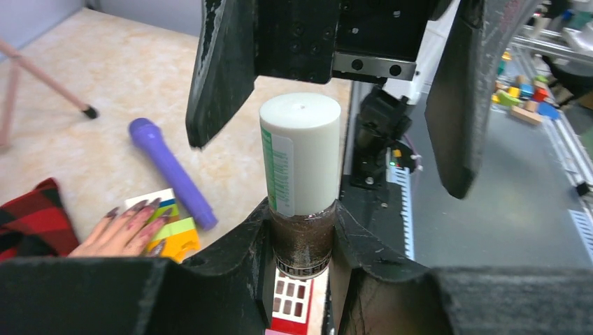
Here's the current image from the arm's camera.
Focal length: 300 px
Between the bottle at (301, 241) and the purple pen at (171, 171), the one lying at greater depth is the purple pen.
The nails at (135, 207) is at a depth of 409 mm.
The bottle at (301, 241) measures 23 mm across.
